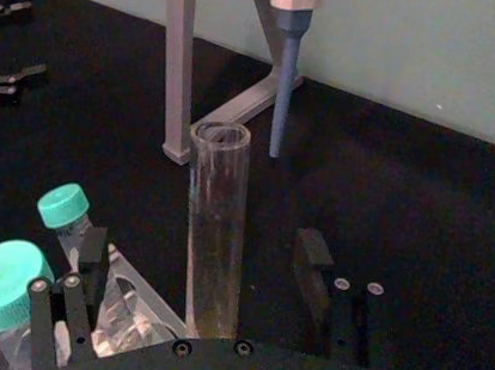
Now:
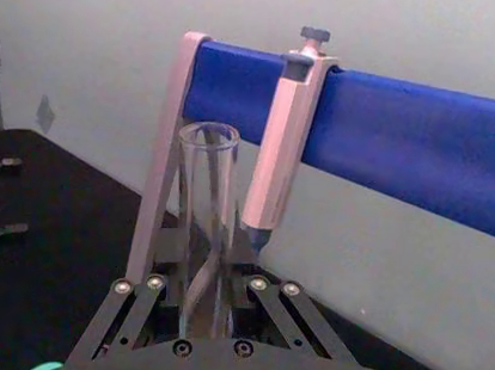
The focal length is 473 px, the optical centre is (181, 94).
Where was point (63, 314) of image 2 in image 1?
[113, 154]
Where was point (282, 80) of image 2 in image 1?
out of view
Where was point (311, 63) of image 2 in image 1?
out of view
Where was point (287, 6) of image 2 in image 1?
out of view
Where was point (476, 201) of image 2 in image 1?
out of view
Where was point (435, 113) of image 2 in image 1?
out of view
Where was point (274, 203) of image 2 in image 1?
out of view
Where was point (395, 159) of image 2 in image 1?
out of view
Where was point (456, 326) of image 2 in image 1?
out of view
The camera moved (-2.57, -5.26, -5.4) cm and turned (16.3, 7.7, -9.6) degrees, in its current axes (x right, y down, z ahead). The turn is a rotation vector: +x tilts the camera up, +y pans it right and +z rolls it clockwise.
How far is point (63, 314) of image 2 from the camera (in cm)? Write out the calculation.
In image 1: (113, 154)
Lens distortion: small
Corrected for the turn = (113, 154) rotated by (-16.3, -7.7, 9.6) degrees = (16, 284)
Parallax in x = 16 - 63 = -47 px
Pixels from centre = 16 - 181 = -165 px
Depth = (focal length · move right - pixels from centre · move ahead) / parallax = (473 · (-2.57) - (-165) · (-5.4)) / (-47) = (-1215.61 - 891) / (-47) = -2106.61 / (-47) = 44.8 cm
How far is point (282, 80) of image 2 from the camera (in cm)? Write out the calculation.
In image 1: out of view, so can't triangulate
Depth by eye ≈ 29.8 cm
